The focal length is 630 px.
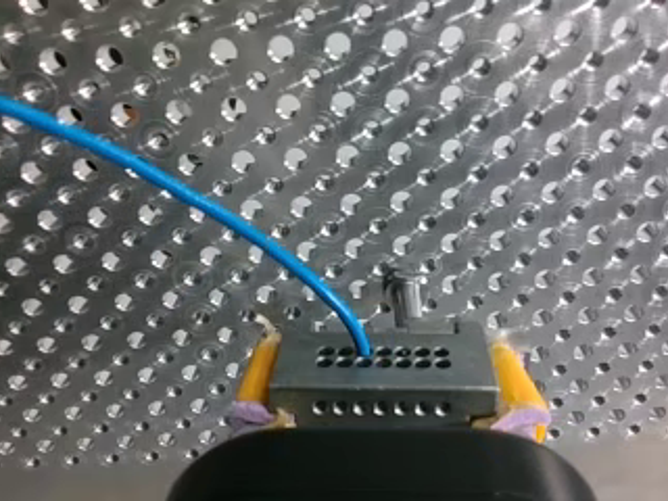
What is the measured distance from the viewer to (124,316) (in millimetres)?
281

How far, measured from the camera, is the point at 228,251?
26.4 cm

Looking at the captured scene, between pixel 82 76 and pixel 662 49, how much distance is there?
206mm

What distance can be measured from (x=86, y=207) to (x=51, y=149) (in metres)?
0.025

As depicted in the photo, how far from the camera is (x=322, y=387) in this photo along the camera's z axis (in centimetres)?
11.4

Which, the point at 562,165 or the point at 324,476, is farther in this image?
the point at 562,165

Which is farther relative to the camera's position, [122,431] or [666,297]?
[122,431]

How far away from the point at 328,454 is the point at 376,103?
0.568ft

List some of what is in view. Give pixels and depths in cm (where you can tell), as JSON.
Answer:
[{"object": "grey connector", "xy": [380, 368], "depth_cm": 11.7}, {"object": "blue cable", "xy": [195, 199]}, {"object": "small peg", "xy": [408, 299], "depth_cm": 25.5}]

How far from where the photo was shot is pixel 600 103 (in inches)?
9.01

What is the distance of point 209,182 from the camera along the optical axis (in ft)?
0.821

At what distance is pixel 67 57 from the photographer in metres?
0.230

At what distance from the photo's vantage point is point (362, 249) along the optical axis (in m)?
0.262

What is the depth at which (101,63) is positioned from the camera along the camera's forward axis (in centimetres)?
23.2

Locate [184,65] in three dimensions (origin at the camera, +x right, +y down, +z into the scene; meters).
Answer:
(-0.053, -0.065, 0.230)

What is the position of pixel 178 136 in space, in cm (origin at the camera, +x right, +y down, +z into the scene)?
(-5.8, -4.3, 24.2)

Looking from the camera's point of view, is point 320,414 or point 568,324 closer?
point 320,414

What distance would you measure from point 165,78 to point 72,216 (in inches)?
2.78
